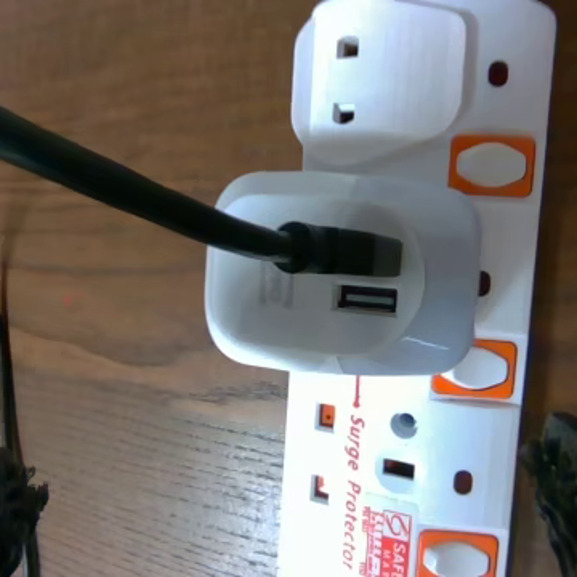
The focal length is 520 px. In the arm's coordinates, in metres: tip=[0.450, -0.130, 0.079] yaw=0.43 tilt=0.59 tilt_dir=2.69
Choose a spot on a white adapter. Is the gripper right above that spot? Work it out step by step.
White adapter: pixel (321, 322)
Spot straight below the gripper: (346, 408)
Error right in the picture ~ 0.002 m
Error up in the picture ~ 0.026 m
Picture right, in the arm's axes = (cos(yaw), sin(yaw)) = (cos(0.43), sin(0.43)) = (0.909, 0.417)
Picture up, in the arm's axes = (-sin(yaw), cos(yaw)) = (-0.417, 0.909)
Move = error right * picture right + error up * picture up = 0.002 * (0.909, 0.417) + 0.026 * (-0.417, 0.909) = (-0.009, 0.024) m
New position = tip + move = (0.450, -0.130) + (-0.009, 0.024) = (0.441, -0.106) m
Length of the move = sqrt((-0.009)**2 + 0.024**2) = 0.026 m
Lined up (within 0.02 m)? 0.026 >= 0.02, so no
